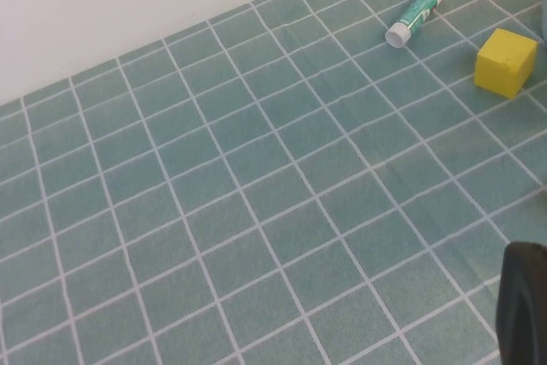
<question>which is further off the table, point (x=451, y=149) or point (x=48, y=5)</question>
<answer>It's point (x=48, y=5).</answer>
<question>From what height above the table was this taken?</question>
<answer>It's 0.376 m up.</answer>
